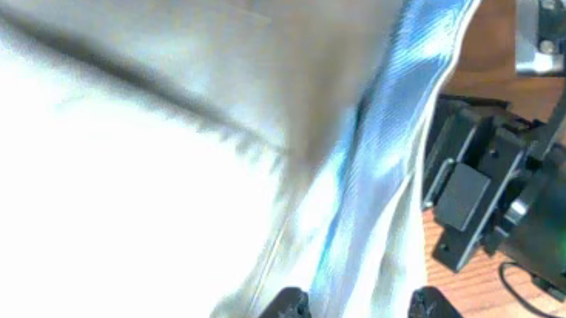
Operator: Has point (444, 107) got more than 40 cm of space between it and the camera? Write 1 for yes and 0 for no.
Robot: 0
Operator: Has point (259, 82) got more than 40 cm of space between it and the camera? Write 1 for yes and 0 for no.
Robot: 0
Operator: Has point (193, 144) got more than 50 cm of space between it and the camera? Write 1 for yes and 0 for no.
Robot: 0
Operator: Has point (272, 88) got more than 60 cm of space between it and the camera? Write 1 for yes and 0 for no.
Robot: 0
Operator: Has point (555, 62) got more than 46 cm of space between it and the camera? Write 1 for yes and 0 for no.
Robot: 0
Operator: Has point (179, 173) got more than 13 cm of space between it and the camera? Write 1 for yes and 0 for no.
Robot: 1
